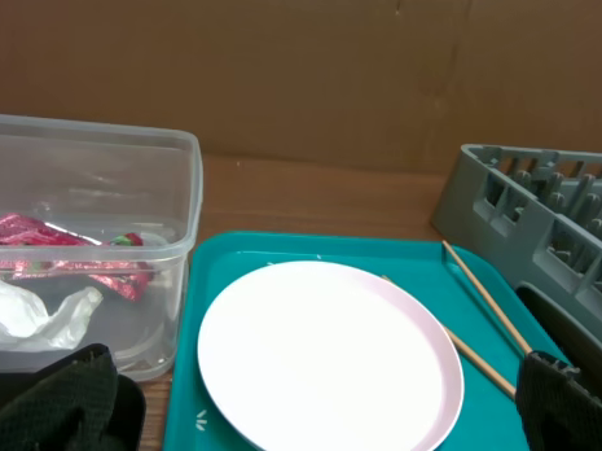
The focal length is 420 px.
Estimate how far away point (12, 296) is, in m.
0.249
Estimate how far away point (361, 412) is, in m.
0.273
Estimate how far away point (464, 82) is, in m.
0.605
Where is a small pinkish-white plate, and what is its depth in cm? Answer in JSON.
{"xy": [330, 364], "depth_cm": 30.2}
